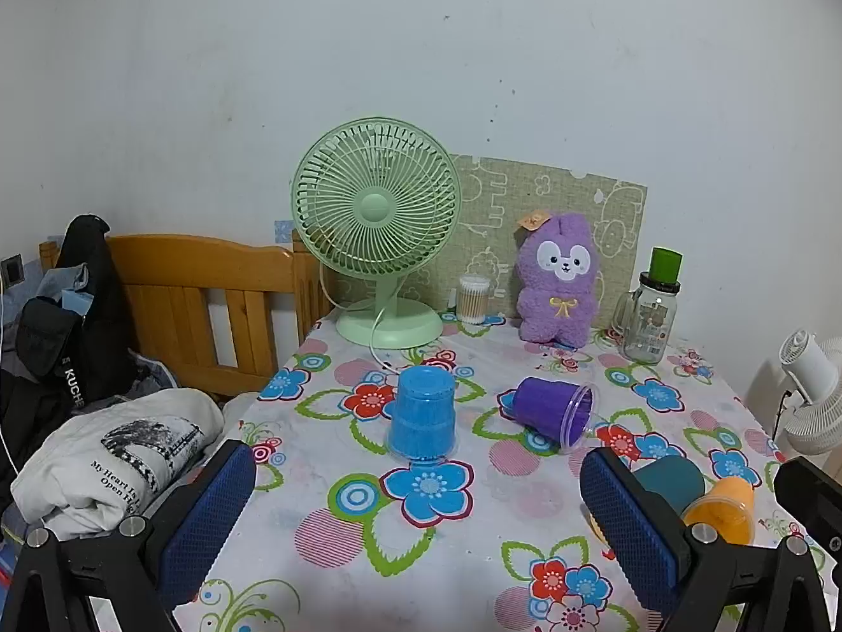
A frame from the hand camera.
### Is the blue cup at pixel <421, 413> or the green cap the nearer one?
The blue cup is nearer.

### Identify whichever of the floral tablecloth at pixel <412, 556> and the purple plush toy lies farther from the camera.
The purple plush toy, I'd say.

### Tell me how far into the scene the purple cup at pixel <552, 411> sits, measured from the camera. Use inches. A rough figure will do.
About 15 inches.

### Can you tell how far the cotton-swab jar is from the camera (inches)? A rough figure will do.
About 26 inches.

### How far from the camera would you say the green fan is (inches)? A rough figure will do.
I'd estimate 19 inches.

